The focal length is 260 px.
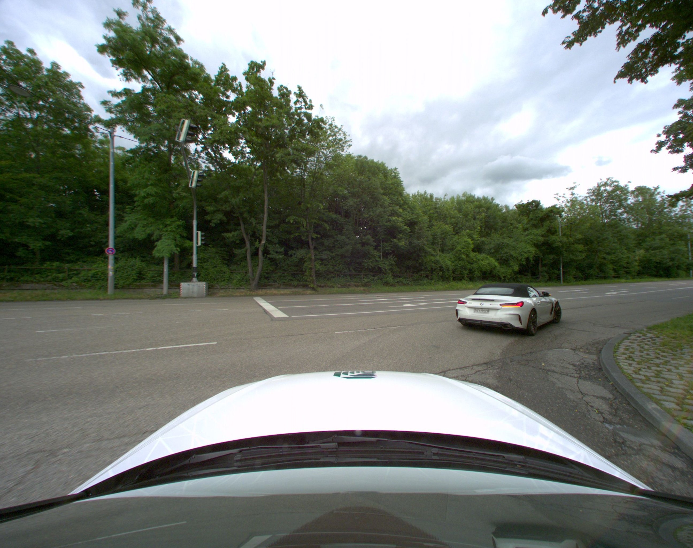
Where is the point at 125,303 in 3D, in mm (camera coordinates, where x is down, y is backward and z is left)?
(1648, -14056, 12244)

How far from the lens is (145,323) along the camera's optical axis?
7.99 metres

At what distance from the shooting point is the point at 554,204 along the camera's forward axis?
3007cm

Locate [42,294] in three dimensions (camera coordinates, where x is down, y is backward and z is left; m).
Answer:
(1.22, -14.59, 17.37)

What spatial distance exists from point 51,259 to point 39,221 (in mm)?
4132

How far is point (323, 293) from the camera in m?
20.0

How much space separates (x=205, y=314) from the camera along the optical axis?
32.7ft

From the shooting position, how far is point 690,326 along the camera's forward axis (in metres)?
6.59

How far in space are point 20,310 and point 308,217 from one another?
50.2ft

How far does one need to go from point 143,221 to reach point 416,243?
2085cm

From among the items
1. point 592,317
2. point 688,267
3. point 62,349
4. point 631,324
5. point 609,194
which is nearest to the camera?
point 62,349

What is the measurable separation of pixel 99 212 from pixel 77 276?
27.5 ft

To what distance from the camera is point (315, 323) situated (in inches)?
321

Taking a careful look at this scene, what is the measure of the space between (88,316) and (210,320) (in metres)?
4.99

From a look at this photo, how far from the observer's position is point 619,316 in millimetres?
9227

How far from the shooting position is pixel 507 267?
30.5 meters

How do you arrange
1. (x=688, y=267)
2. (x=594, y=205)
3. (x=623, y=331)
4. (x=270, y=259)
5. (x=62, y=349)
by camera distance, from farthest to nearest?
(x=688, y=267), (x=594, y=205), (x=270, y=259), (x=623, y=331), (x=62, y=349)

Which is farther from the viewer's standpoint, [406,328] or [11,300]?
[11,300]

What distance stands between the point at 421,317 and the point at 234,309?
7878mm

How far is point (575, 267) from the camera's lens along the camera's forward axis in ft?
121

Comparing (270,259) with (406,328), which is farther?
(270,259)

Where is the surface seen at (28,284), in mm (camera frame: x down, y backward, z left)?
(680, -14910, 18576)
